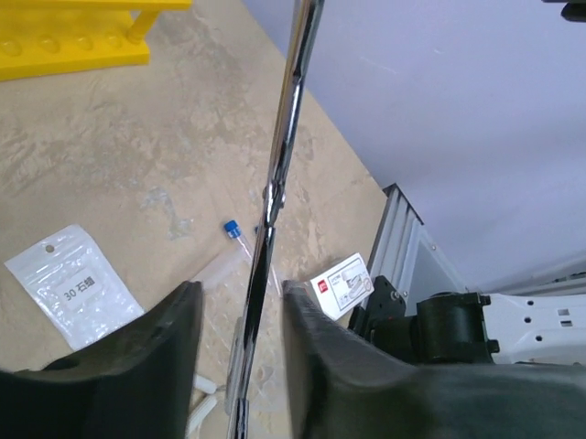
Question: Is it the case that the point at column 237, row 58 is closer to the camera than the point at column 59, row 254?
Answer: nope

Question: Estimate how far from the lens the point at column 269, row 324 is. [centimeters]
Answer: The point at column 269, row 324 is at a depth of 40.7cm.

Question: How much distance separates the camera from the point at column 406, row 55, in centimeters?
Answer: In camera coordinates, the point at column 406, row 55 has a depth of 55.4cm.

Question: How far off is the point at column 511, row 193 from the point at column 494, row 143, in centimeters?
Answer: The actual distance between the point at column 494, row 143 and the point at column 511, row 193 is close to 9.6cm.

Question: How far are the point at column 406, row 55 and the point at column 581, row 163 from each other, in centimeters?
Answer: The 3D distance between the point at column 406, row 55 and the point at column 581, row 163 comes to 28.7cm.

Question: Let me know the depth of the point at column 511, row 193. [centimeters]
Answer: From the viewpoint of this photo, the point at column 511, row 193 is 64.1cm away.

